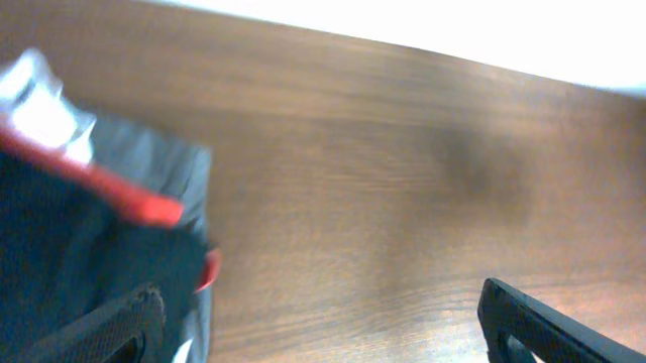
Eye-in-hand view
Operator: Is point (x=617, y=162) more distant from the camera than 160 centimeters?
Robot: nope
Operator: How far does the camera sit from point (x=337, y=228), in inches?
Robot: 15.8 inches
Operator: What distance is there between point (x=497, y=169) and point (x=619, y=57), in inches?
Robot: 16.0 inches
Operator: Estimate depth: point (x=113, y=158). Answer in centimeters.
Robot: 28.7 centimeters
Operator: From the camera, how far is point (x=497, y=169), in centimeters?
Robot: 53.7 centimeters
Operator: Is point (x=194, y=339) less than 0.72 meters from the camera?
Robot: yep
